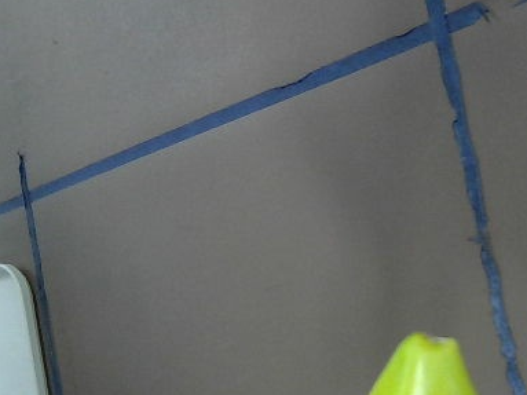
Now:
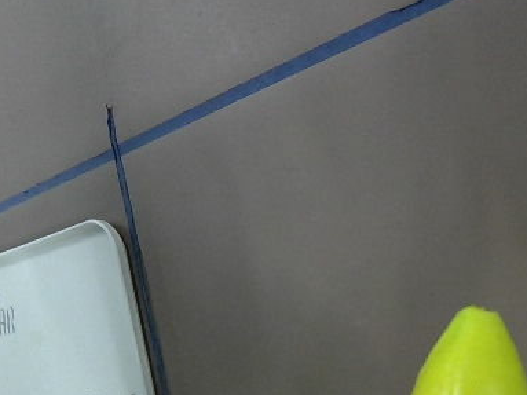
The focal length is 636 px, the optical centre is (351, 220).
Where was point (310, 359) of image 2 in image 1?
out of view
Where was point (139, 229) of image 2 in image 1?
[46, 275]
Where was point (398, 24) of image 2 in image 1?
[280, 100]
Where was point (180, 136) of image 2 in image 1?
[86, 188]
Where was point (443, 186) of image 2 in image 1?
[317, 254]
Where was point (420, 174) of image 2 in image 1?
[297, 241]
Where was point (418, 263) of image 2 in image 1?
[295, 325]
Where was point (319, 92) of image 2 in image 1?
[211, 157]
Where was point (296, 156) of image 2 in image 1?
[189, 215]
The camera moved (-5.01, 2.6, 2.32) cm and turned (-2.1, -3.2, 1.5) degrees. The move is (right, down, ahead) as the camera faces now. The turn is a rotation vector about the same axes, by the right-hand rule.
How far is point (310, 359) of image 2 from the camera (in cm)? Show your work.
Same point in image 1: out of view, so can't triangulate
Depth by eye ≈ 43.1 cm
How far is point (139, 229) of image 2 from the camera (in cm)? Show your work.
Same point in image 1: (46, 275)
Lens distortion: small
Corrected for the turn = (46, 275) rotated by (2.1, 3.2, -1.5) degrees = (91, 258)
Parallax in x = 91 - 139 = -48 px
Pixels from centre = 91 - 351 = -260 px
Depth = (focal length * move right - pixels from centre * move ahead) / parallax = (636 * (-5.01) - (-260) * 2.32) / (-48) = (-3186.36 - (-603.2)) / (-48) = -2583.16 / (-48) = 53.8 cm
